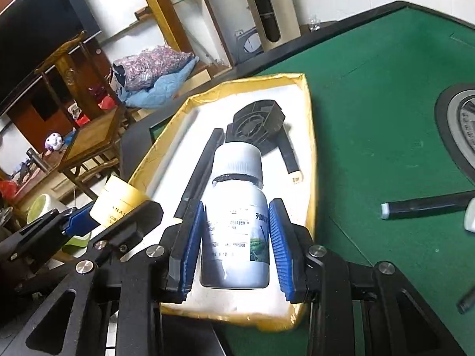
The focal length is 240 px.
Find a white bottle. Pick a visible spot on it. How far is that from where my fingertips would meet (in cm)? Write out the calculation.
Where the fingertips would meet: at (234, 214), depth ~ 12.9 cm
White bottle: at (236, 233), depth ~ 9.9 cm
Ahead = object depth - fingertip depth = 9.9 - 12.9 = -3.0 cm
Right of the fingertips ~ 0.1 cm
Down from the fingertips ~ 0.0 cm
Distance = sqrt(ahead**2 + right**2 + down**2) = sqrt((-3.0)**2 + 0.1**2 + 0.0**2) = 3.0 cm
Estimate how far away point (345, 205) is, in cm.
18.5
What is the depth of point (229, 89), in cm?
34.0
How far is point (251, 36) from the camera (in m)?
1.891
